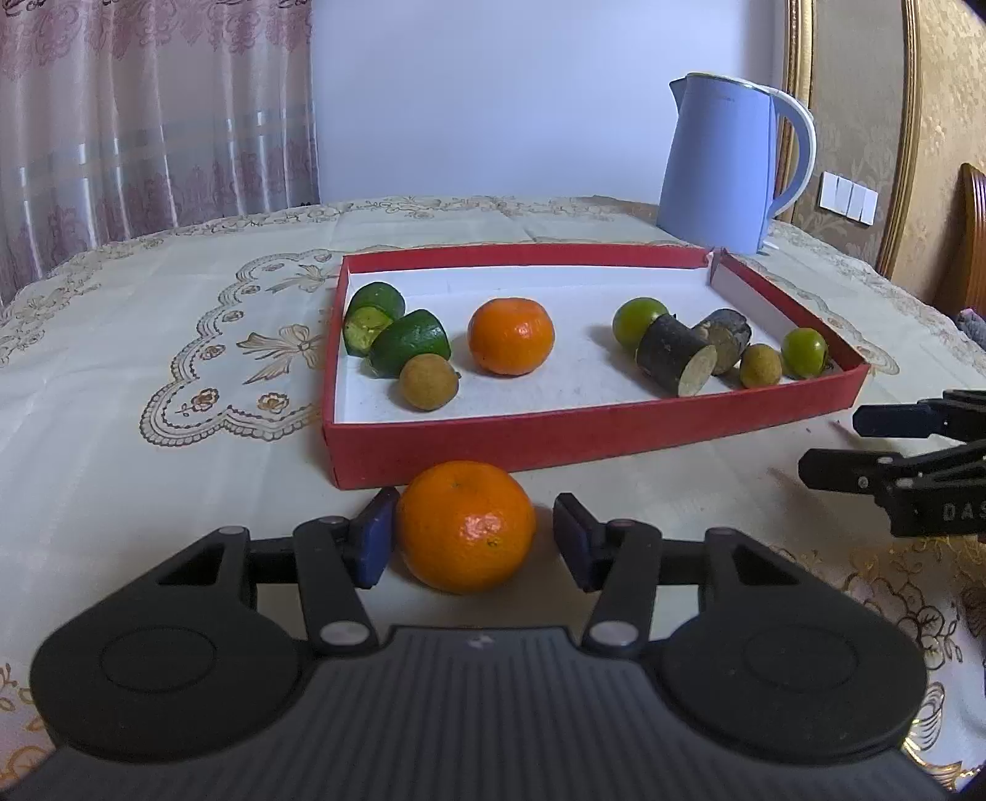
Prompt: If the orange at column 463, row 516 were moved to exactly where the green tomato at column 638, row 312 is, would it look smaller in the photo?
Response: Yes.

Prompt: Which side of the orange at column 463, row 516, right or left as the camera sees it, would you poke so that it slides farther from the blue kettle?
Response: Right.

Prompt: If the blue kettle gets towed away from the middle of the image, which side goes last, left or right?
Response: Left.

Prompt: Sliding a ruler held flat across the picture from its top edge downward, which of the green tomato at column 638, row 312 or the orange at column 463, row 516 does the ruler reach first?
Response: The green tomato.

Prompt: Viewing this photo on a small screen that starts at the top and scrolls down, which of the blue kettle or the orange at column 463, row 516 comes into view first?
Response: The blue kettle.

